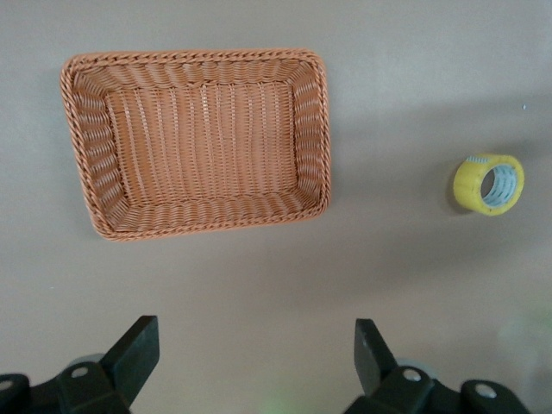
| claw alignment to the brown wicker basket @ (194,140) | Left: 11.8cm, up: 13.9cm |
| lens-to-brown wicker basket distance | 50.7cm |
